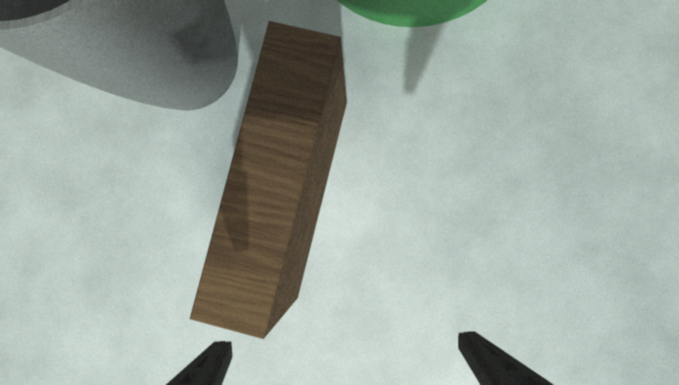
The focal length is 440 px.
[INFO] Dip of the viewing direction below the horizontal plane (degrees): 85
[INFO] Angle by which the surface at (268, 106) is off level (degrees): 0
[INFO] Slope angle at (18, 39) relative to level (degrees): 90
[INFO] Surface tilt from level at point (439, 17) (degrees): 84
